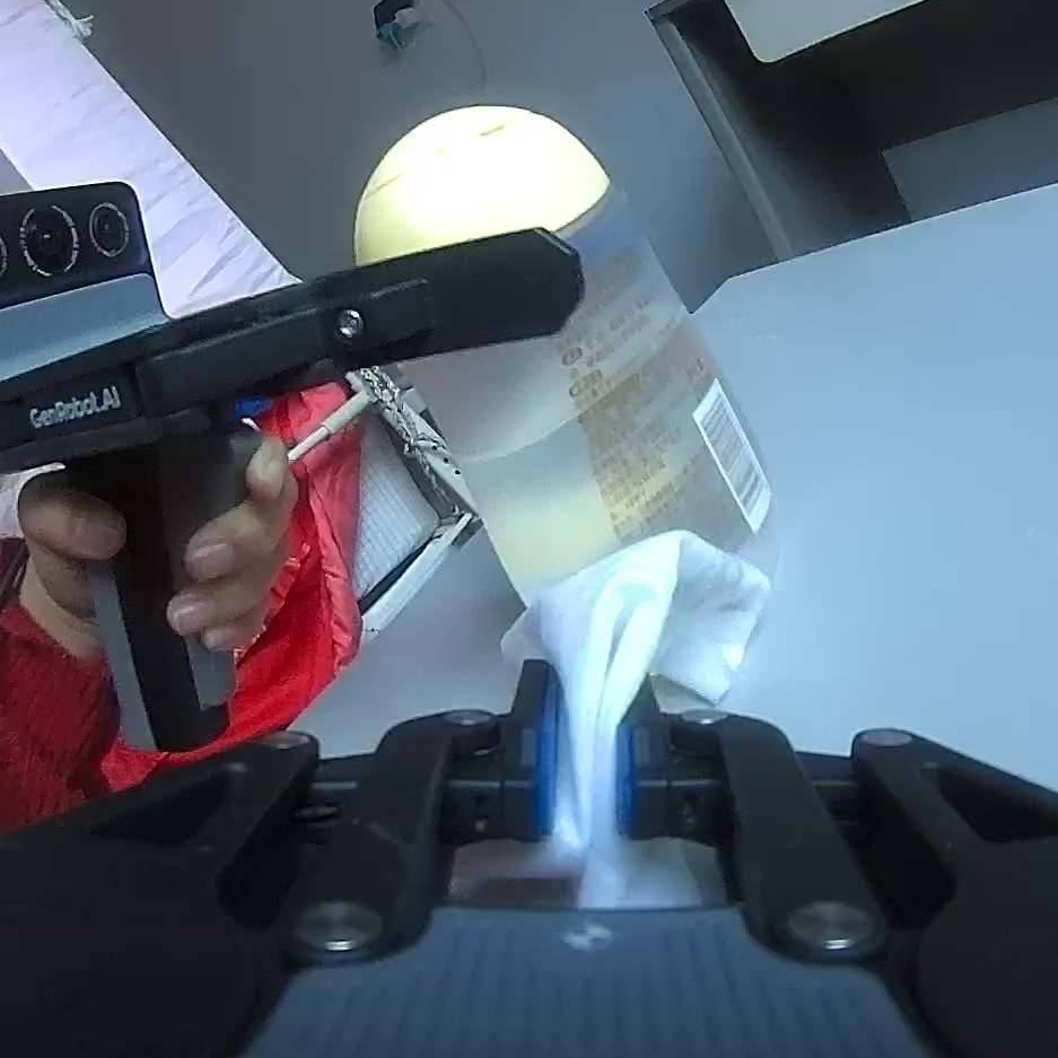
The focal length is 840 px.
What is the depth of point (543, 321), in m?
0.146
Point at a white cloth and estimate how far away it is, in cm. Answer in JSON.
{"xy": [611, 622], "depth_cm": 12.9}
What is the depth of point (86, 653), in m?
0.244
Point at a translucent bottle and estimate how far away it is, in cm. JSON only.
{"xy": [605, 434], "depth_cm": 17.8}
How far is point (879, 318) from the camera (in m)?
0.345
